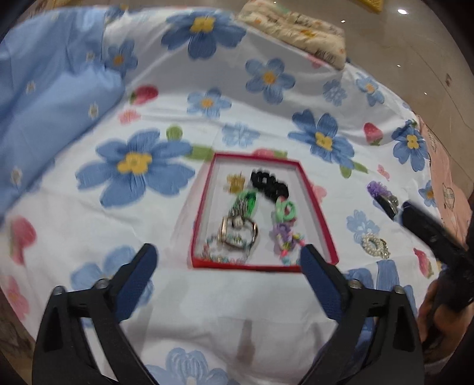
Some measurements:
Input: How far is the black scrunchie from me, looking through this camera? (in centimeters) Reply in plain English.
Output: It's 38.5 centimetres away.
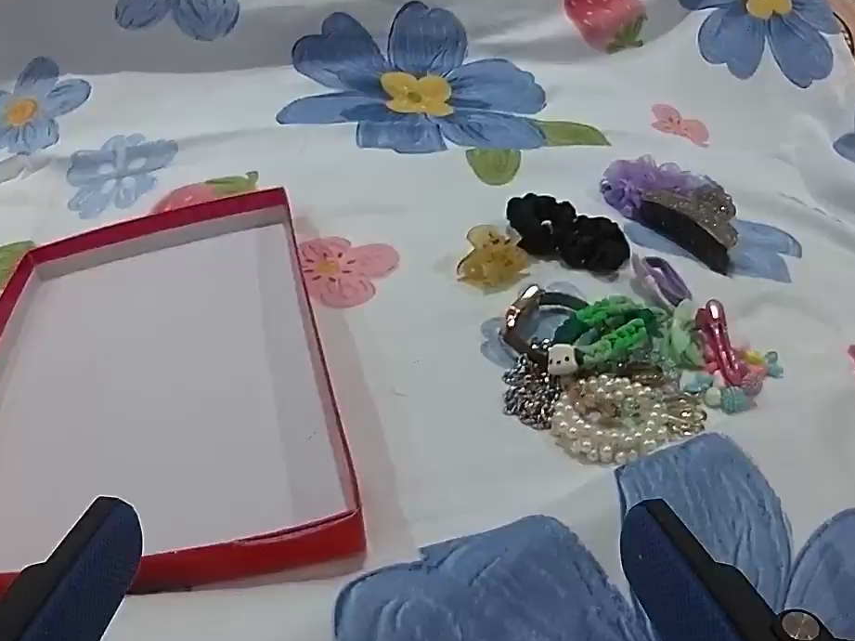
Input: How far is the black scrunchie at pixel (x=535, y=216) from me, looking through this camera? (in centimeters) Reply in plain English.
Output: It's 37.0 centimetres away.
